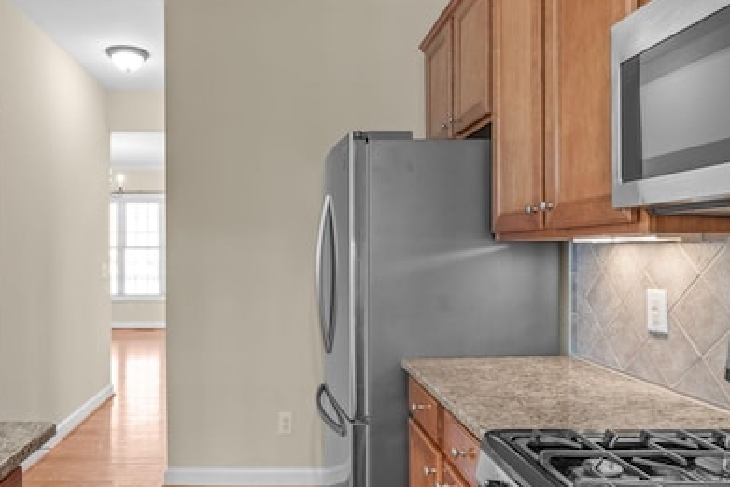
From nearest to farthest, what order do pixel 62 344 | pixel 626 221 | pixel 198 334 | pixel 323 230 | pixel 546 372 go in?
pixel 626 221
pixel 546 372
pixel 323 230
pixel 198 334
pixel 62 344

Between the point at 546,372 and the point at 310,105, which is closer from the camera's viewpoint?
the point at 546,372

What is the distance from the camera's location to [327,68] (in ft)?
11.5

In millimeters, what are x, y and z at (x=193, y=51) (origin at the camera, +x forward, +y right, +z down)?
(3393, -923, -1029)

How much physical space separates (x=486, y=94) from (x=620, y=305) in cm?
84

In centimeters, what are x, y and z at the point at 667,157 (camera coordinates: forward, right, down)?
(129, 55, -16)

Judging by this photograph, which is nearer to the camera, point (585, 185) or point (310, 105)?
point (585, 185)

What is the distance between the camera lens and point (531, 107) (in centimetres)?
201

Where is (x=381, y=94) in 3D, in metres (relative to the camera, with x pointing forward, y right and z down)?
(3.54, 0.08, -0.80)

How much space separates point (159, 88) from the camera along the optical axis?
5.20 meters

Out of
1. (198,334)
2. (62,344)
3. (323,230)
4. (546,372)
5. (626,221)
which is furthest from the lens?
(62,344)

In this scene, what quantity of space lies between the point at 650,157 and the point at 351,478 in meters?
1.55

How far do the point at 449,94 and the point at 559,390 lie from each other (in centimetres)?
143

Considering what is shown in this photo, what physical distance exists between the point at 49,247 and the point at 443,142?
112 inches

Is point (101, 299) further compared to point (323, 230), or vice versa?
point (101, 299)

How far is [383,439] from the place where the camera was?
233 centimetres

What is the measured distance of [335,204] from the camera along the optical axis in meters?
2.59

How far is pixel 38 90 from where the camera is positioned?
3803mm

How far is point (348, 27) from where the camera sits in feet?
11.6

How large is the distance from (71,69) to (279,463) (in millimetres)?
3070

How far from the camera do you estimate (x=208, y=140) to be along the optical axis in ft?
11.2

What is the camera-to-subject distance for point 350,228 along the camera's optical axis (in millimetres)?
2342

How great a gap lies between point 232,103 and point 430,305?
1.73 meters
